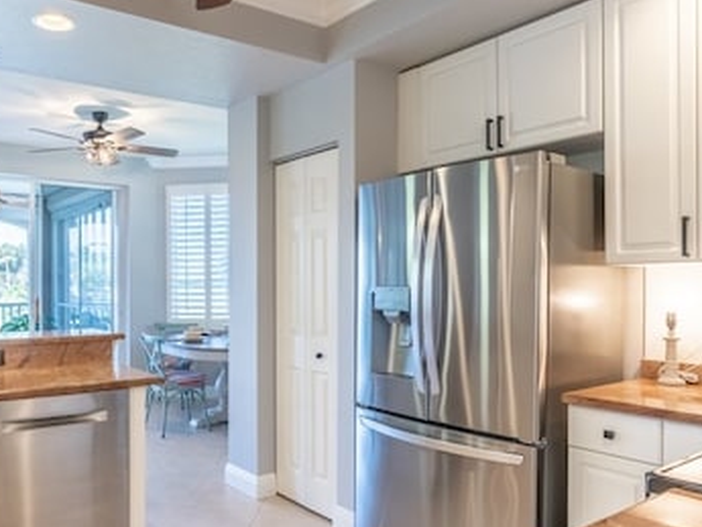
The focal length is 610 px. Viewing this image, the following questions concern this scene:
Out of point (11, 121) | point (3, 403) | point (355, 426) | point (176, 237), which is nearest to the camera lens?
point (3, 403)

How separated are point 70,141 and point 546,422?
5.03 metres

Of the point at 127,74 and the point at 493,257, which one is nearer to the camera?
the point at 493,257

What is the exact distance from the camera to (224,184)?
6.38 meters

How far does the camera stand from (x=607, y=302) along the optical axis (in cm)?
268

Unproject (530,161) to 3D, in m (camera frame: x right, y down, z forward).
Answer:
(0.65, -0.37, 2.41)

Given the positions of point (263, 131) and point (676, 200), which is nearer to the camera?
point (676, 200)

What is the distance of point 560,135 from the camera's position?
8.86ft

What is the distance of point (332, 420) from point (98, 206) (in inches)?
172

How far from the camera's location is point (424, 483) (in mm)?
2661

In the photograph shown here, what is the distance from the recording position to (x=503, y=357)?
2.45 metres

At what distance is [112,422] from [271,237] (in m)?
1.65

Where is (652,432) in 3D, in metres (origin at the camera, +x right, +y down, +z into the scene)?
(0.98, 0.57, 2.16)

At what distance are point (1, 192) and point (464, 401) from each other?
6046 mm

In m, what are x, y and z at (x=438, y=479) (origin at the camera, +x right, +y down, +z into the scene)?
(0.36, 0.92, 2.61)

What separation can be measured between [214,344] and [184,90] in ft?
7.11

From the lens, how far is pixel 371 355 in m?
2.96

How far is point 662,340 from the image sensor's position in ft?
8.98

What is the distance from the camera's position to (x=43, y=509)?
2.19 metres

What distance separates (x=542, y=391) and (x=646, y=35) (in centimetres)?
136

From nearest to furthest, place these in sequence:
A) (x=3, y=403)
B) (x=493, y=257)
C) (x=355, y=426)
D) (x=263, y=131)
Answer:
(x=3, y=403), (x=493, y=257), (x=355, y=426), (x=263, y=131)

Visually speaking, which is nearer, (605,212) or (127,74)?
(605,212)

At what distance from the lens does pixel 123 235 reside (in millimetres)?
6136
